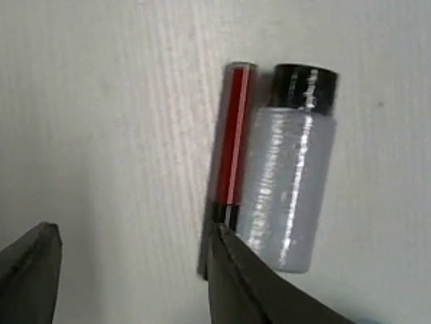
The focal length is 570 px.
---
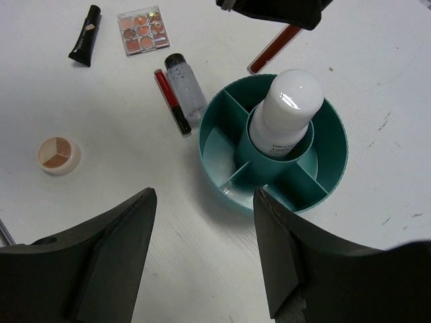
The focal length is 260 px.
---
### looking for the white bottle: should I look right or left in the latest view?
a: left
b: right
b

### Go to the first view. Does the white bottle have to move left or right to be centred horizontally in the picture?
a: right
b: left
b

